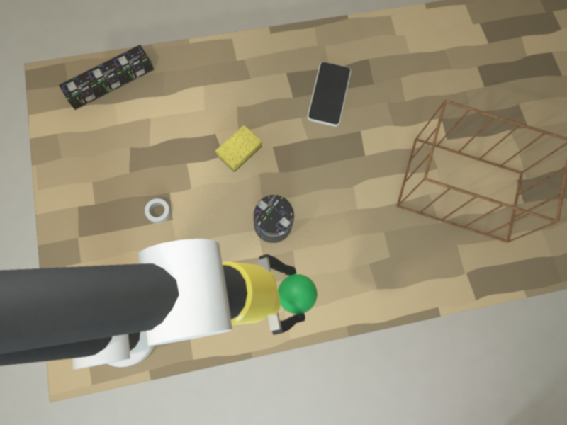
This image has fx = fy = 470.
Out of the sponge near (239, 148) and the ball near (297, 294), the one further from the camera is the sponge.
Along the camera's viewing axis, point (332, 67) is 107.6 centimeters out.
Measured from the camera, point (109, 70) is 101.4 centimeters away.
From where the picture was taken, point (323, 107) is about 104.8 centimeters away.
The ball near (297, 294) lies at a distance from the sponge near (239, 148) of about 41.5 centimeters.
